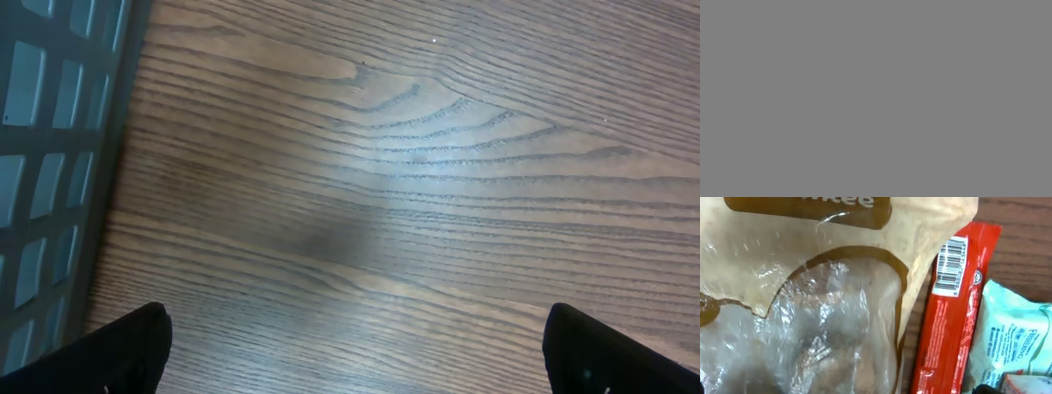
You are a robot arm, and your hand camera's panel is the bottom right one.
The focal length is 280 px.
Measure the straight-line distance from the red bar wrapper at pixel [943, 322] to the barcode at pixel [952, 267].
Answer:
About 3.1cm
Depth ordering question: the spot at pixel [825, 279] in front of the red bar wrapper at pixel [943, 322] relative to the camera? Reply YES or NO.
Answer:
YES
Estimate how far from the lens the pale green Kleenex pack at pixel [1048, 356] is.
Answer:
About 16.0cm
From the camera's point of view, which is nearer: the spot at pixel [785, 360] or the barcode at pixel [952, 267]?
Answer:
The spot at pixel [785, 360]
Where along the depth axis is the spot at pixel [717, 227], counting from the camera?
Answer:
About 11.3cm
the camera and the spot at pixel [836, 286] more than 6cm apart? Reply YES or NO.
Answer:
YES
